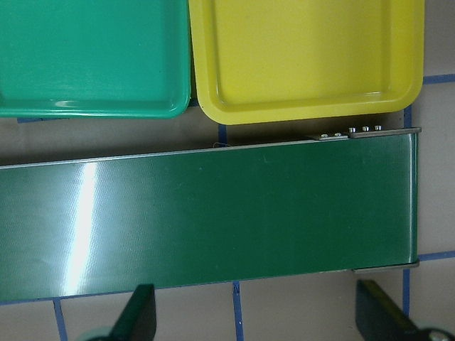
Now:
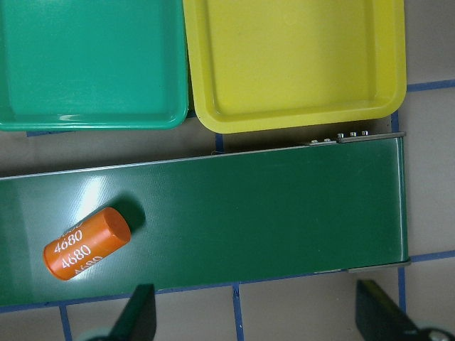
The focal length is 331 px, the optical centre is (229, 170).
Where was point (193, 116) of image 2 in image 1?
[196, 105]
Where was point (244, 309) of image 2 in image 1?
[243, 306]
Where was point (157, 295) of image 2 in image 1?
[156, 292]
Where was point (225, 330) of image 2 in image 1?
[223, 327]
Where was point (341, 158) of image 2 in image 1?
[352, 154]
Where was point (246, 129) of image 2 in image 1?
[251, 121]
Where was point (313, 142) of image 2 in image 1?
[323, 136]
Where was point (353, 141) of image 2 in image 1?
[366, 136]
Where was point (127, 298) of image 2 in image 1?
[124, 294]
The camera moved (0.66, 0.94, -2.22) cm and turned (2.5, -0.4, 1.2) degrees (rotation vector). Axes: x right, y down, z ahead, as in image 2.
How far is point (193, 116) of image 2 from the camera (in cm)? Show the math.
Same point in image 1: (196, 105)
Lens distortion: small
With the camera's turn undone = (196, 105) rotated by (-2.5, 0.4, -1.2) degrees = (197, 121)
Parallax in y = 121 - 116 = 5 px, too small to triangulate
Depth by eye ≈ 43.4 cm
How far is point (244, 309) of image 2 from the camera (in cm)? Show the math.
Same point in image 1: (243, 306)
Lens distortion: small
With the camera's turn undone = (243, 306) rotated by (-2.5, 0.4, -1.2) degrees = (249, 323)
Parallax in y = 323 - 309 = 14 px
Pixels from centre = 323 - 170 = 153 px
Depth = (focal length × move down - pixels from centre × move ahead) / parallax = (331 × 0.94 - 153 × (-2.22)) / 14 = (311.14 - (-339.66)) / 14 = 650.8 / 14 = 46.5 cm
